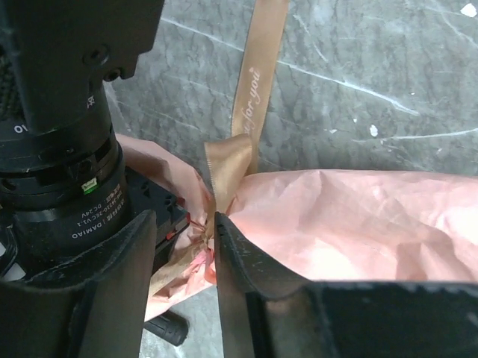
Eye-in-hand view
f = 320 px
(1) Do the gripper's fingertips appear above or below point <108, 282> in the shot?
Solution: The gripper's fingertips appear above point <108, 282> in the shot.
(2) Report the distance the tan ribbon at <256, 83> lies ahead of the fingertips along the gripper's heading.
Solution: Projected onto the approach axis, the distance from the fingertips to the tan ribbon at <256, 83> comes to 0.142 metres.
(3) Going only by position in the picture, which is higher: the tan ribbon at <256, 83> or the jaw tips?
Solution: In the picture, the tan ribbon at <256, 83> appears higher than the jaw tips.
